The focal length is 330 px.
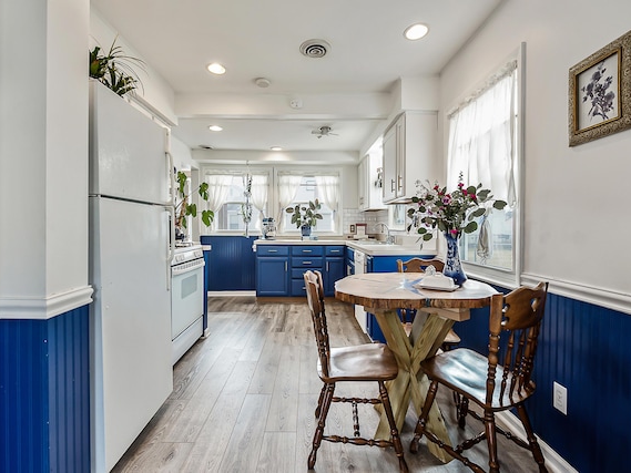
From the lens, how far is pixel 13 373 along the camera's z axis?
1137mm

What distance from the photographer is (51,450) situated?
1.15 meters

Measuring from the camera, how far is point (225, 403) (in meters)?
2.08

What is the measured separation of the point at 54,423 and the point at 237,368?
152 cm

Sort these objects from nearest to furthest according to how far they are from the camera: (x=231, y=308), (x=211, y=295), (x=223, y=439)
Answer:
(x=223, y=439) → (x=231, y=308) → (x=211, y=295)

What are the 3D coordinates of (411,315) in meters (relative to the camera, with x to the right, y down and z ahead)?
(0.77, 0.63, 2.61)

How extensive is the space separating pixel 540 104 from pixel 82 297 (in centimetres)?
230

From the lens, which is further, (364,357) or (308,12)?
(308,12)

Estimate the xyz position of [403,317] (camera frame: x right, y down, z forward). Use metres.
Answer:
(0.64, 0.59, 2.40)

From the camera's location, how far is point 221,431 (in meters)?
1.80

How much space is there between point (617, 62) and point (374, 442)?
1.83 metres

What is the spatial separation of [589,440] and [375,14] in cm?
249

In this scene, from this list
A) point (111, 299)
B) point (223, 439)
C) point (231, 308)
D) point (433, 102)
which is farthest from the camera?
point (231, 308)

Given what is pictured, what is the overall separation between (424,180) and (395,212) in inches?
61.6

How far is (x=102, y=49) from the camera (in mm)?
2092

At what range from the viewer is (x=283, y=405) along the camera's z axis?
206 cm

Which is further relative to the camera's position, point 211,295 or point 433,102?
point 211,295

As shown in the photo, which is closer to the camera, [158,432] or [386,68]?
[158,432]

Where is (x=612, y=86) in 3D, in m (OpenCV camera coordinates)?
(1.14, -0.57, 1.25)

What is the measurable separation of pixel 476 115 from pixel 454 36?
0.59 metres

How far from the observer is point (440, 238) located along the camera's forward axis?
9.91ft

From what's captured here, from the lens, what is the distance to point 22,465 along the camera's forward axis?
1.14 meters

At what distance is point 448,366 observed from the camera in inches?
61.9
